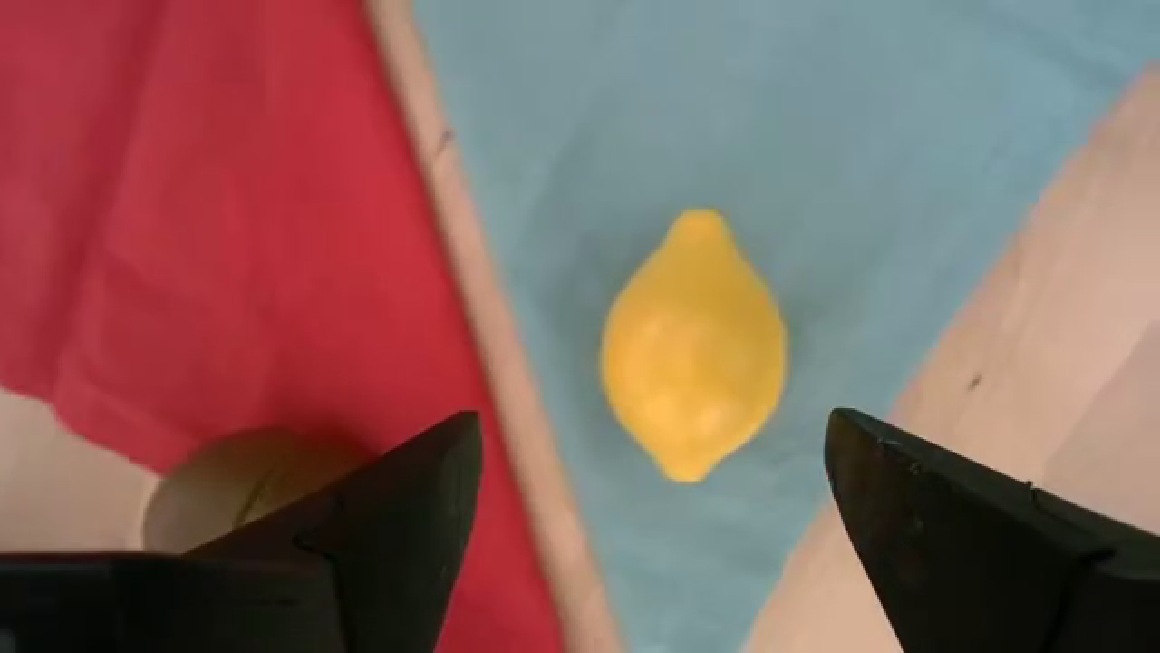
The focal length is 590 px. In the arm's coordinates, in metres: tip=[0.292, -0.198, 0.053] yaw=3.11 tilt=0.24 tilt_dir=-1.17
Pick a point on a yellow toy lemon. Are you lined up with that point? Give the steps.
Yellow toy lemon: at (695, 345)
Going straight down, the gripper lands at: (641, 406)
Offset right in the image ~ 0.012 m
Offset up in the image ~ 0.013 m
Image right, in the arm's axes = (cos(yaw), sin(yaw)) = (cos(3.11), sin(3.11)) = (-1.000, 0.032)
Image up, in the arm's axes = (-sin(yaw), cos(yaw)) = (-0.032, -1.000)
Move = offset right * image right + offset up * image up = 0.012 * (-1.000, 0.032) + 0.013 * (-0.032, -1.000) = (-0.012, -0.013) m
Target = tip + move = (0.292, -0.198) + (-0.012, -0.013) = (0.280, -0.211) m
Length of the move = sqrt((-0.012)**2 + (-0.013)**2) = 0.018 m
Lined up (within 0.02 m)? 0.018 < 0.02, so yes
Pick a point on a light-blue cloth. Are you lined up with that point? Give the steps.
Light-blue cloth: at (852, 164)
Going straight down, the gripper lands at: (641, 406)
Offset right in the image ~ 0.051 m
Offset up in the image ~ 0.056 m
Image right, in the arm's axes = (cos(yaw), sin(yaw)) = (cos(3.11), sin(3.11)) = (-1.000, 0.032)
Image up, in the arm's axes = (-sin(yaw), cos(yaw)) = (-0.032, -1.000)
Move = offset right * image right + offset up * image up = 0.051 * (-1.000, 0.032) + 0.056 * (-0.032, -1.000) = (-0.053, -0.054) m
Target = tip + move = (0.292, -0.198) + (-0.053, -0.054) = (0.239, -0.252) m
Length of the move = sqrt((-0.053)**2 + (-0.054)**2) = 0.076 m
Lined up (within 0.02 m)? 0.076 >= 0.02, so no
